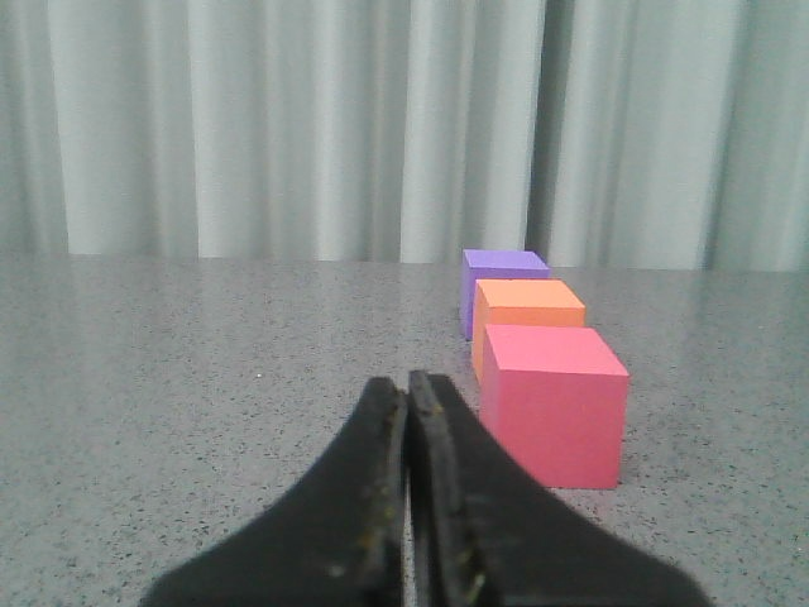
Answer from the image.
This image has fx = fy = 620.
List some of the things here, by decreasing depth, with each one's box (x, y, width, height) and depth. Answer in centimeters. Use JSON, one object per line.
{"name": "white curtain", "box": [0, 0, 809, 269], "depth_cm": 73.1}
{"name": "purple block", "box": [460, 249, 91, 90], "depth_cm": 48.2}
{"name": "orange block", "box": [471, 279, 114, 103], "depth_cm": 38.1}
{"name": "red block", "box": [480, 325, 150, 163], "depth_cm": 28.8}

